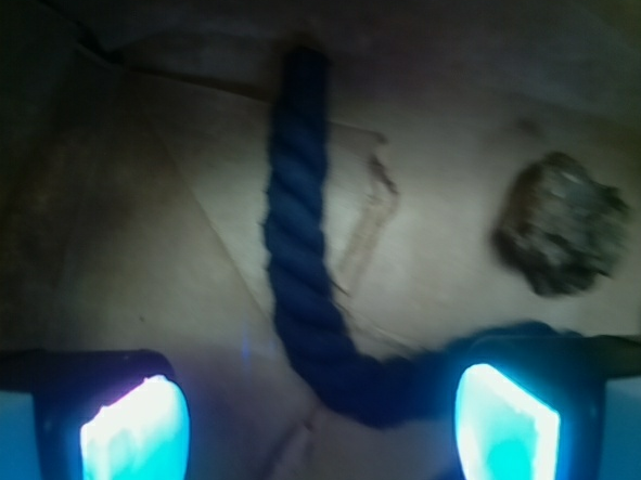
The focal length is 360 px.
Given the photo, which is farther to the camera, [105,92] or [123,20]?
[105,92]

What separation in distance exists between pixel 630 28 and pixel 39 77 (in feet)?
0.49

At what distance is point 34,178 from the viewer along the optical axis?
0.311 ft

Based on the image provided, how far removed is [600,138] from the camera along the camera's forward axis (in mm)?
109

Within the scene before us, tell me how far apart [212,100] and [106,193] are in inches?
1.76

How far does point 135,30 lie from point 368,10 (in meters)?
0.06

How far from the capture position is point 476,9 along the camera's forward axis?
0.298ft

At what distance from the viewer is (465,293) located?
111mm

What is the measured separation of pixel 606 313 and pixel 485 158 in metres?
0.06

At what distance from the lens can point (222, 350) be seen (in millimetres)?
106

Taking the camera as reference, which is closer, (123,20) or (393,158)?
(123,20)

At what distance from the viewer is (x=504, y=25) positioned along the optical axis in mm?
93

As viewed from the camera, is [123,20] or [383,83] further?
[383,83]

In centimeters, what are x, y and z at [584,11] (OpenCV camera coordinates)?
(6.7, -5.8, 8.4)

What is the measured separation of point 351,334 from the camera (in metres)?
0.11

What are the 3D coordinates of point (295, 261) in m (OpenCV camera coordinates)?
(-0.006, 0.005, 0.088)

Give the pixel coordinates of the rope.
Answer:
(298,244)

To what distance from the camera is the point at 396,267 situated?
0.363ft
